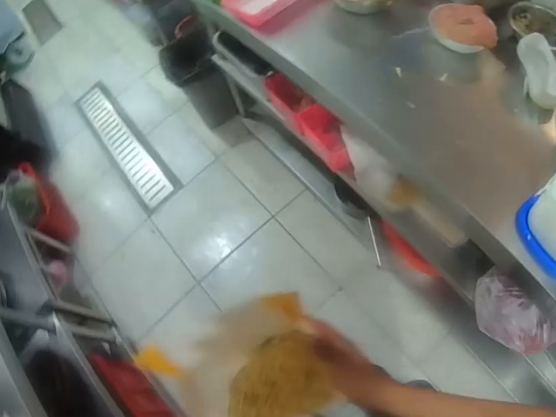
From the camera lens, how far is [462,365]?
126.8cm

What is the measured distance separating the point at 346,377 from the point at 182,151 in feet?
5.486

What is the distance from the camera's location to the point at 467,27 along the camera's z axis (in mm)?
784

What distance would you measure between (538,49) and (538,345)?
0.689 metres

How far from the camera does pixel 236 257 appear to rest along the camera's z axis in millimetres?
1741

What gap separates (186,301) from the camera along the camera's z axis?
1.755m

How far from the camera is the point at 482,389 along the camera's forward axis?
117.2cm

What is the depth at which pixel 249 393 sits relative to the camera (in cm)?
52.8

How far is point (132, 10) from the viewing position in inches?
74.93

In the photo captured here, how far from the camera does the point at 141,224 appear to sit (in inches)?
74.19

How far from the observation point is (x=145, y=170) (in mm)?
2021

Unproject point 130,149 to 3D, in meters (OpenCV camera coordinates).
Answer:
(-0.798, -0.335, 2.113)

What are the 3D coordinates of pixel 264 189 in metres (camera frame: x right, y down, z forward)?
(-0.057, -0.081, 1.796)

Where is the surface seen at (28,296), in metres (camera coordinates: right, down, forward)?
(-0.859, 0.249, 1.190)

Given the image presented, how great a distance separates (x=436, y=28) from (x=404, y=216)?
0.489 metres
